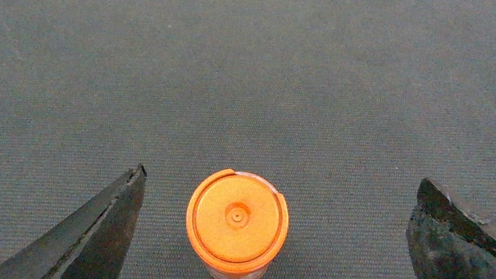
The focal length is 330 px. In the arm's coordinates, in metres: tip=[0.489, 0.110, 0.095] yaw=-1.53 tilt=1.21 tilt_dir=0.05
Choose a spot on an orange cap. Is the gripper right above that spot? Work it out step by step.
Orange cap: at (238, 227)
Going straight down, the gripper lands at: (261, 233)
Error right in the image ≈ -0.010 m
Error up in the image ≈ 0.002 m
Image right, in the arm's axes = (cos(yaw), sin(yaw)) = (cos(-1.53), sin(-1.53)) = (0.041, -0.999)
Image up, in the arm's axes = (-sin(yaw), cos(yaw)) = (0.999, 0.041)
Move = error right × image right + error up × image up = -0.010 × (0.041, -0.999) + 0.002 × (0.999, 0.041) = (0.002, 0.010) m
Goal = tip + move = (0.489, 0.110) + (0.002, 0.010) = (0.491, 0.120) m
Length of the move = √(0.002² + 0.010²) = 0.010 m
Lined up (within 0.02 m)? 0.010 < 0.02, so yes
